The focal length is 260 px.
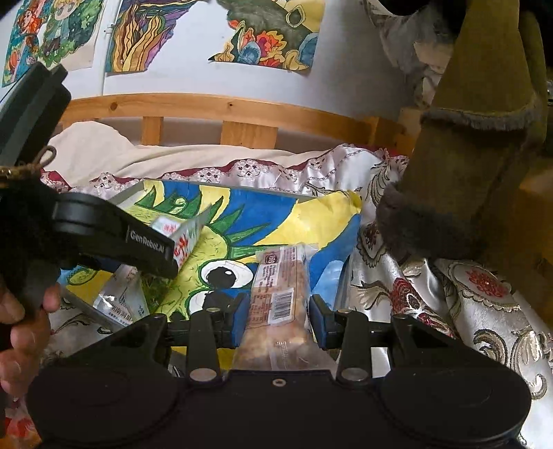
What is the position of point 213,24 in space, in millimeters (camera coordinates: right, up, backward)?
(-154, 498, -432)

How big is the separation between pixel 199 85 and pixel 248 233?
1.391ft

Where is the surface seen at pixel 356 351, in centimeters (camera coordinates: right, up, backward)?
(2.2, -3.2, -6.7)

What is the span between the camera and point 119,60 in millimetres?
438

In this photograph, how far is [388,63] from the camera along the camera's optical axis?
1.601ft

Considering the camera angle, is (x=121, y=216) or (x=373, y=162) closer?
(x=121, y=216)

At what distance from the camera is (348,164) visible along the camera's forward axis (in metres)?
0.382

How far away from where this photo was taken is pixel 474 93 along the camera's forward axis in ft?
0.473

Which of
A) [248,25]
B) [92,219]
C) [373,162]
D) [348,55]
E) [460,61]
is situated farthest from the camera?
[348,55]

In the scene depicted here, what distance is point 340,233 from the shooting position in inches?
11.06

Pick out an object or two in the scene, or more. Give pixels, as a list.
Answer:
- pouch (186, 238)

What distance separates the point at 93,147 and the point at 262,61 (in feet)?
1.383

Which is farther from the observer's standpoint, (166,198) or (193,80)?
(193,80)

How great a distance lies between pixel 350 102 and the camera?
0.544 metres

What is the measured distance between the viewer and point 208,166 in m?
0.441

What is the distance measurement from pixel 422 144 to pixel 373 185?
0.153 m

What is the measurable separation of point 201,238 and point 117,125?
0.419 metres

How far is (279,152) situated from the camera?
1.618 feet
